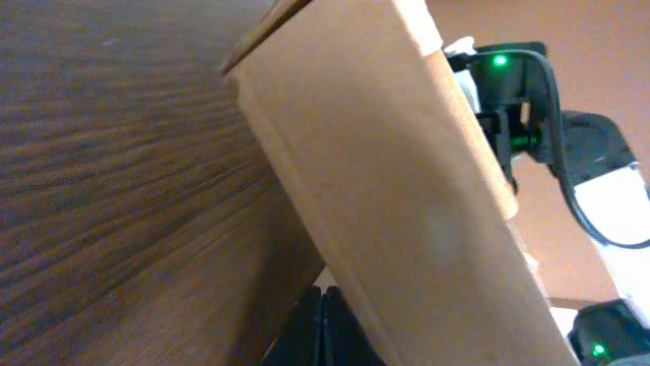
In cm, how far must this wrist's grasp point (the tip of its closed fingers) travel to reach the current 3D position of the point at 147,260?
5.7

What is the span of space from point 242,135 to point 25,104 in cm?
8.0

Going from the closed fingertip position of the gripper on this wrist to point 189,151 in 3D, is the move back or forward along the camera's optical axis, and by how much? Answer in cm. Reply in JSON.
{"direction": "forward", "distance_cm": 2.5}

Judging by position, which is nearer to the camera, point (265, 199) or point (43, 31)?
point (43, 31)

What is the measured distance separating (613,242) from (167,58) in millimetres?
415

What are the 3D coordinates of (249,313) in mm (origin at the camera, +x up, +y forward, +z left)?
(-60, 152, 35)

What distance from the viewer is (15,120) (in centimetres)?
7.3

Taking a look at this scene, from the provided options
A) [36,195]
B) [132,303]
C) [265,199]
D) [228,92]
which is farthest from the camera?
[265,199]

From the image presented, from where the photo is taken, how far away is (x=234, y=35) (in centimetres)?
14.4

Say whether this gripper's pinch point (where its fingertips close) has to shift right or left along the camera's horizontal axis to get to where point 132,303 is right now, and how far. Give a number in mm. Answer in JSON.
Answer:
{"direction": "left", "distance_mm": 57}

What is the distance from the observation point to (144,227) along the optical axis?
0.103m

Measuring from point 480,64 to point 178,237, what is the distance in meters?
0.317

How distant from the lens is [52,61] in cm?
8.0

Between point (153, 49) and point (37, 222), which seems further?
point (153, 49)

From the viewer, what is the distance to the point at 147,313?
10.3cm

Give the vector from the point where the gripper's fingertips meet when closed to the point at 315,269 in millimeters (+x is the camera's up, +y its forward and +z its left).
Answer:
(-23, 124, 6)

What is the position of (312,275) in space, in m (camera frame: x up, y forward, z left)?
(-0.059, 0.214, 0.009)

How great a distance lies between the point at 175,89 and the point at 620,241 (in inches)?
16.25

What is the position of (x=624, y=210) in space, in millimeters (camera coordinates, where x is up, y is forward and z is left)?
(-26, 314, -287)

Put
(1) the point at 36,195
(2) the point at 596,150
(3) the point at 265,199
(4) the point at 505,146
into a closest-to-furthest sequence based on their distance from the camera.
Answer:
(1) the point at 36,195, (3) the point at 265,199, (4) the point at 505,146, (2) the point at 596,150

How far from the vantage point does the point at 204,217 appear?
12.7 cm

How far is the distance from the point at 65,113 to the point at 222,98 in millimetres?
62

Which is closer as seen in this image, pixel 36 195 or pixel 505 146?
pixel 36 195

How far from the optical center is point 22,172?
0.074m

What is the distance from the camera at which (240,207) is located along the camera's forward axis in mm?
147

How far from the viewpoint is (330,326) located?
69mm

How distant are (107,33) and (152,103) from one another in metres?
0.022
